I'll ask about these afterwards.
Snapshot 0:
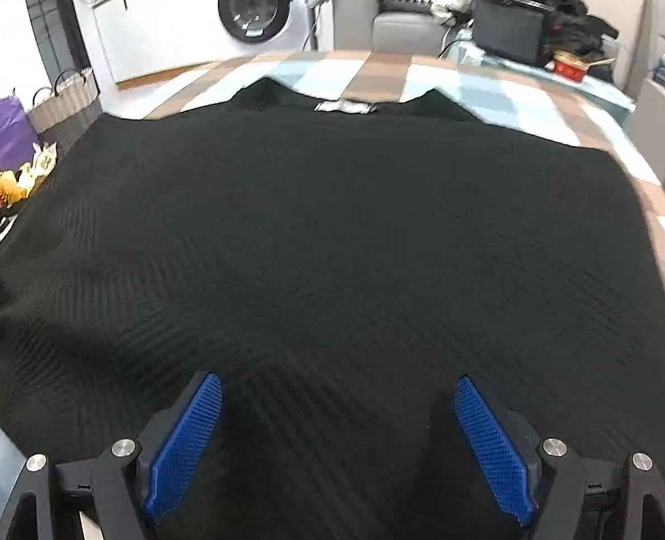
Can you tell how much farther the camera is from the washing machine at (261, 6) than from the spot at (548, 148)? around 1.464 metres
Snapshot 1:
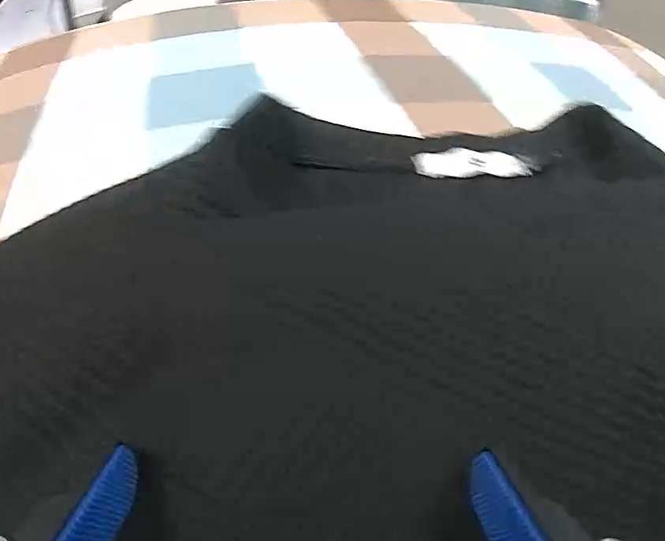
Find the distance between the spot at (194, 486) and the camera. around 0.109 metres
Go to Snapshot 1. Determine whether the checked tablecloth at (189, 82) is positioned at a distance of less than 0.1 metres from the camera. no
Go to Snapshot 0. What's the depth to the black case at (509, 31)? around 0.746 metres
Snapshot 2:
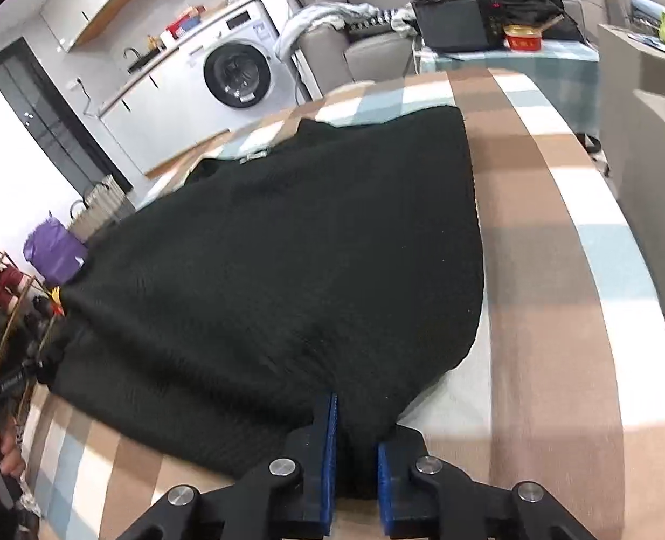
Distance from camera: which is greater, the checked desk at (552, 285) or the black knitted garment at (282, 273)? the black knitted garment
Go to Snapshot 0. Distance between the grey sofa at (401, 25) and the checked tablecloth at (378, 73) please around 1.455 metres
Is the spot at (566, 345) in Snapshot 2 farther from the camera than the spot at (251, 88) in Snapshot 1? no
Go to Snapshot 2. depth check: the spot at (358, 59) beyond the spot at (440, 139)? yes
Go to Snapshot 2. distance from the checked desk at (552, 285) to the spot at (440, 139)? around 0.165 metres
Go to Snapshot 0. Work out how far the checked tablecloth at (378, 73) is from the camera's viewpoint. around 0.405 metres
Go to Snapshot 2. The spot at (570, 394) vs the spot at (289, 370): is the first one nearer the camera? yes
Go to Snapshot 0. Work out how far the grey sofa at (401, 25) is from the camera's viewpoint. around 1.414 metres
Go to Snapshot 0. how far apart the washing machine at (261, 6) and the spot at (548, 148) around 2.274 metres
